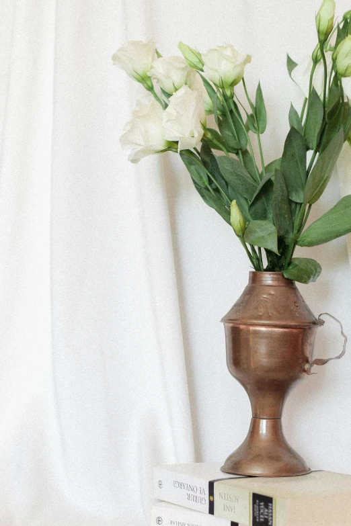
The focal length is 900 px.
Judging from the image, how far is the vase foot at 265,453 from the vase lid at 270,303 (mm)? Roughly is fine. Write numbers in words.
One hundred forty millimetres.

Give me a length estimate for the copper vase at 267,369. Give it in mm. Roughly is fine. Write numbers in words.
One hundred ninety-three millimetres.

